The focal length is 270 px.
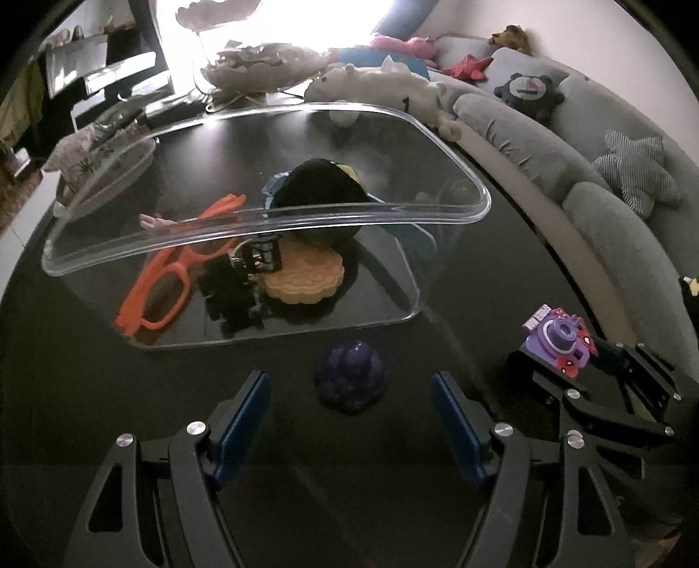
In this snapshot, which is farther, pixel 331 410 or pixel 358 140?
pixel 358 140

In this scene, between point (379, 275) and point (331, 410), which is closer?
point (331, 410)

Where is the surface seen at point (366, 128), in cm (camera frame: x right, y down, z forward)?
(1.3, -14.1, 18.4)

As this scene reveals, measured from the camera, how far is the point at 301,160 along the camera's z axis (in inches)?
7.93

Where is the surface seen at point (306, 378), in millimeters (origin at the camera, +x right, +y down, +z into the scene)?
(-25, 43, 151)

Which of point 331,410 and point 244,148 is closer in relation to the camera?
point 331,410

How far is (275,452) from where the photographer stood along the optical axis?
125 mm

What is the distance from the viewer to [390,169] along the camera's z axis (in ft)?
0.678

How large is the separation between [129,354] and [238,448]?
0.134 metres

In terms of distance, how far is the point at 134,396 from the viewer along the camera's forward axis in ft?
0.412

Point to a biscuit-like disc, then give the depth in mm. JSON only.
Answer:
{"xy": [306, 279], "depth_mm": 165}

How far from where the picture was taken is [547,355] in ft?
0.390

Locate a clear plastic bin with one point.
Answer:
(437,209)

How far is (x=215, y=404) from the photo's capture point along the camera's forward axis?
13.5cm

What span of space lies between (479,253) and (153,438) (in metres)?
0.293

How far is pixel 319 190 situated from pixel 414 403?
0.142 meters

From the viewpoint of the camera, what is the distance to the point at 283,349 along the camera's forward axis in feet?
0.522

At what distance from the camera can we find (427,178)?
0.161 m

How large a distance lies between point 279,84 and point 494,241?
0.472 m
